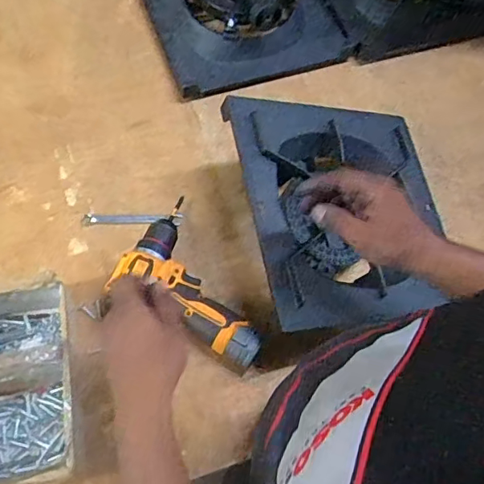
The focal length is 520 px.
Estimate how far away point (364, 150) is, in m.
0.63
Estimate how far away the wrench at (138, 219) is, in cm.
73.1
